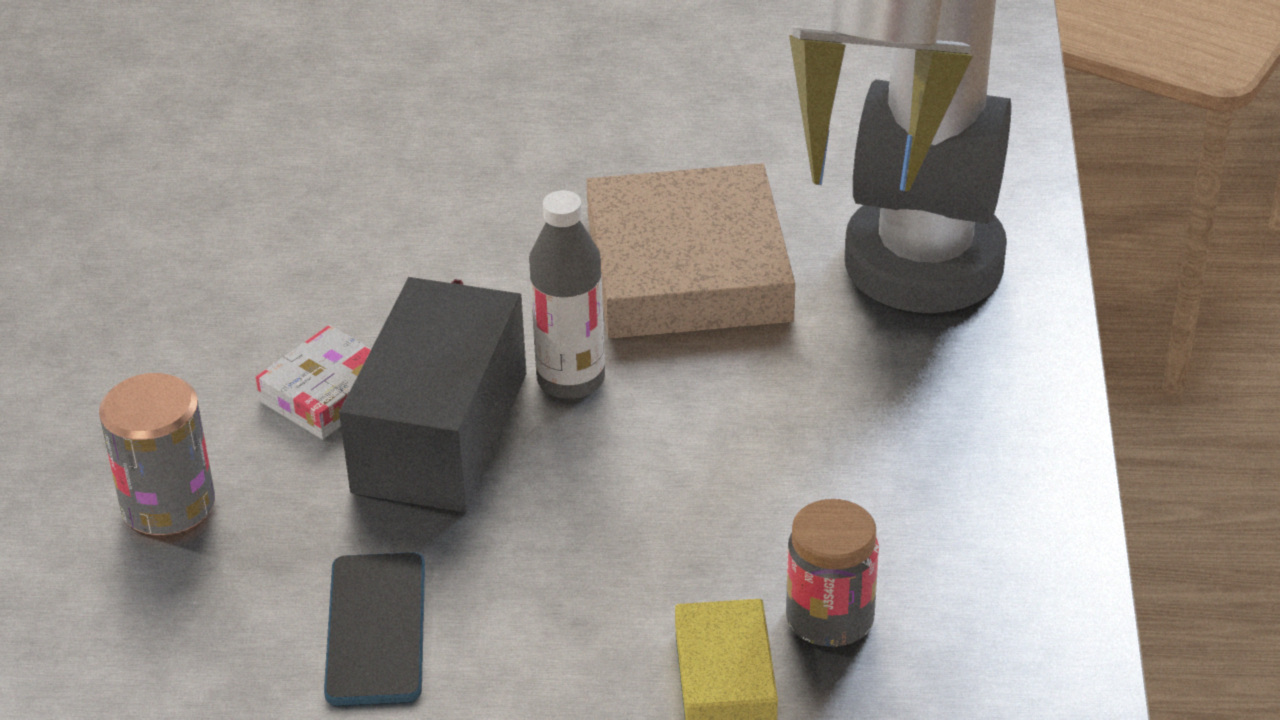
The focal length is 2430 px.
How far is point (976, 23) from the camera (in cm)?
193.0
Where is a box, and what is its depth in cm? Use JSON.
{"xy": [314, 380], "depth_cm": 198.0}
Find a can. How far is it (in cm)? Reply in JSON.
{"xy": [157, 453], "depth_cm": 183.0}
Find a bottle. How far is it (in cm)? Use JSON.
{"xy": [567, 301], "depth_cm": 193.3}
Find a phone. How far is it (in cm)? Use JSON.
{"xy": [375, 629], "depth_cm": 180.0}
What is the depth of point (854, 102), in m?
2.310
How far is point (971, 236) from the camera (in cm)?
207.9
